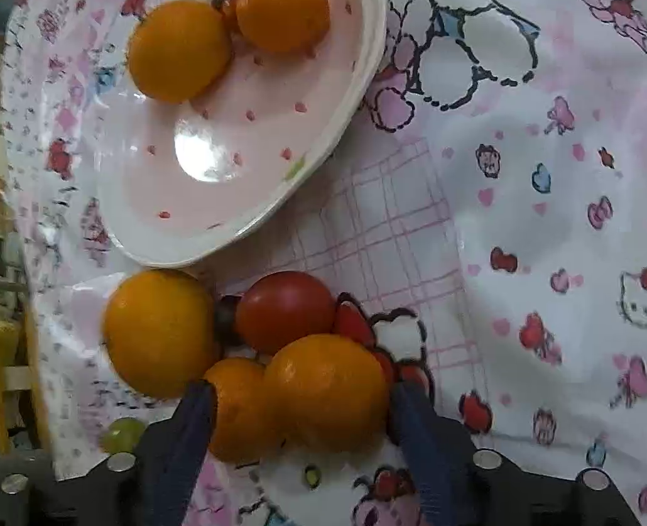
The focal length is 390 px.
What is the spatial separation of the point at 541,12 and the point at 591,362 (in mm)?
118

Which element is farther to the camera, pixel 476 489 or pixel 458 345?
pixel 458 345

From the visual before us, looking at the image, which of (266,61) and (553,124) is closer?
(553,124)

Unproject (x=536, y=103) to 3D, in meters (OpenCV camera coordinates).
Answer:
(0.067, -0.051, 0.102)

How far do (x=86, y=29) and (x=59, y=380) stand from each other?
1.181 feet

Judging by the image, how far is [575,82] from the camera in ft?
0.316

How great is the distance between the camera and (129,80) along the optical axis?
0.725 feet

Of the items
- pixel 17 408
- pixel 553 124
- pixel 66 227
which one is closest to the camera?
pixel 553 124

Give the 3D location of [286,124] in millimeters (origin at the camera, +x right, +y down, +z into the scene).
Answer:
(-17, -64, 171)

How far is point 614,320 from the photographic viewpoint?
82mm

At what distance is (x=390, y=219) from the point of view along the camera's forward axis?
5.18 inches

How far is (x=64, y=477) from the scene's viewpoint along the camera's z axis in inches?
9.29

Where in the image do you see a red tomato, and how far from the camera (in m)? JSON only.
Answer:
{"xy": [286, 310], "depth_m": 0.134}

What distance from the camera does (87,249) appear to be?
0.244m

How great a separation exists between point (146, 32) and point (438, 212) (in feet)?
0.582

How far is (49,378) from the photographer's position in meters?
0.248

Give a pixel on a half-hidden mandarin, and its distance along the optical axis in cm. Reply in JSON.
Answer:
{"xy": [235, 410], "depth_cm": 13.2}

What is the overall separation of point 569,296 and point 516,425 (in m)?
0.040

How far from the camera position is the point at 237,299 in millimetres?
160
